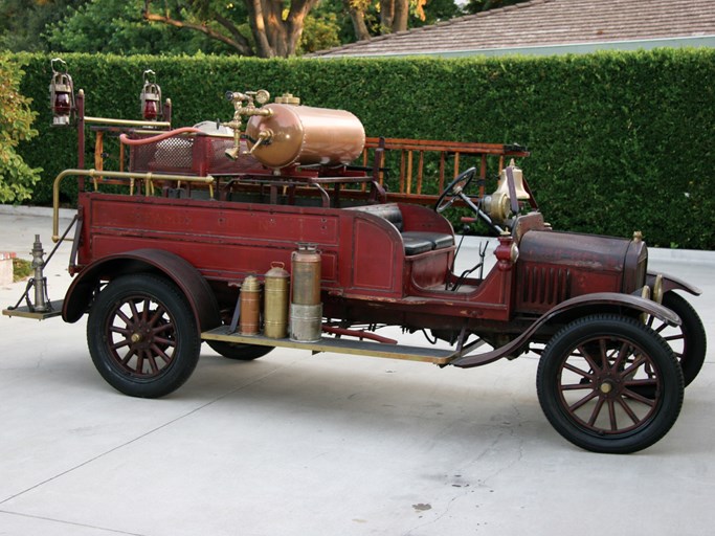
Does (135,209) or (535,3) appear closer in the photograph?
(135,209)

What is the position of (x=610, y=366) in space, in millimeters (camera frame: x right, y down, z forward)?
(1351, 528, 5211)

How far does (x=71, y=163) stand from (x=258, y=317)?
1161 centimetres

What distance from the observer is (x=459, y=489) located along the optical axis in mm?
4535

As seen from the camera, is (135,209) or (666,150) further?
(666,150)

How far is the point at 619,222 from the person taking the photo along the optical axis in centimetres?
1310

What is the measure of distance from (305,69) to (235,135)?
929cm

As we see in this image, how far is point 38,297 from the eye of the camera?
247 inches

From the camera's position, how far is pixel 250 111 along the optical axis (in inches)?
222

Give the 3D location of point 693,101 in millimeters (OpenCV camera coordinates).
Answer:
(4347, -2160, 12641)

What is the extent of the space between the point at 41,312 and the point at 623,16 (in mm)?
13150

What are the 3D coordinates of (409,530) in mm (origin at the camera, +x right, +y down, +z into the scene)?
(217, 1086, 4047)

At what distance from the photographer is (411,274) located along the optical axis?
5617 mm

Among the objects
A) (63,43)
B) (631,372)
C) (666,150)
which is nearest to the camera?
(631,372)

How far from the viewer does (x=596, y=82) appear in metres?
13.1

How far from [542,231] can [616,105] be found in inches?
311

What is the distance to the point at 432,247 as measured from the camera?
235 inches

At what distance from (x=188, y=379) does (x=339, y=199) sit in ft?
5.21

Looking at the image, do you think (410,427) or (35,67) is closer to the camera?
(410,427)

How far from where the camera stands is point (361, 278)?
5574mm

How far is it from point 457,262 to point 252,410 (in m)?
6.47

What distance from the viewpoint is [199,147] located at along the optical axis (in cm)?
625

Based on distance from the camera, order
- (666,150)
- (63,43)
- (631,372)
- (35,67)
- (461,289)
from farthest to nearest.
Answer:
(63,43) > (35,67) > (666,150) > (461,289) > (631,372)
